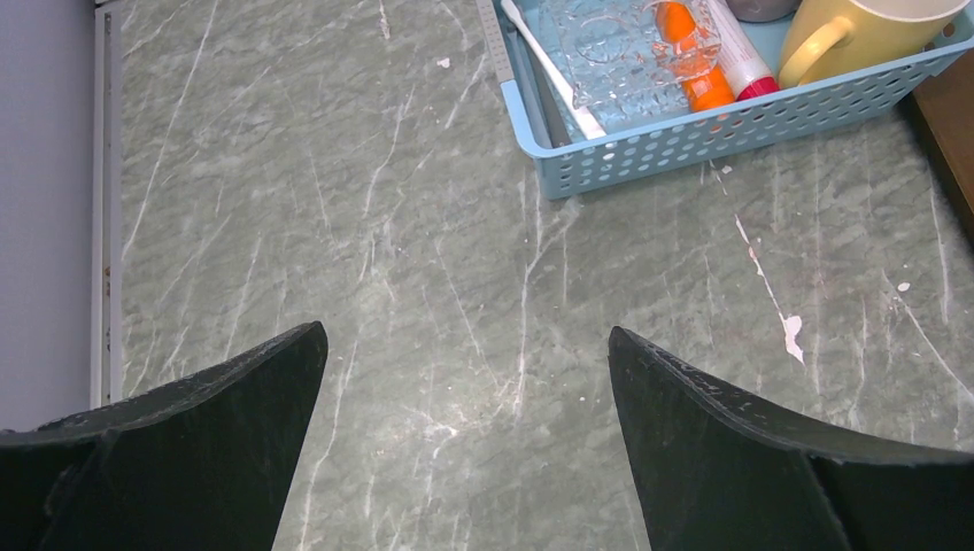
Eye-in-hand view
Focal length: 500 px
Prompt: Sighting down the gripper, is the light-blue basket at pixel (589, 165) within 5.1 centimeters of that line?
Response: no

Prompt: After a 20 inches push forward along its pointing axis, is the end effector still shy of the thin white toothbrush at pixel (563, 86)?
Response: no

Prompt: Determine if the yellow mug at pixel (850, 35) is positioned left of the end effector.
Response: no

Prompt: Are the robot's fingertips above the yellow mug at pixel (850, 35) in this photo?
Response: no

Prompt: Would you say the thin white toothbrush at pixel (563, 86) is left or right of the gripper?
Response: right

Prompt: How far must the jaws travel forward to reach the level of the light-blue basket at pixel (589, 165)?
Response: ~19.5 centimeters

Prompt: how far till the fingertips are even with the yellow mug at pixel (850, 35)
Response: ~22.6 centimeters

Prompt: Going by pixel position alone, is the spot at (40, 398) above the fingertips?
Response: no

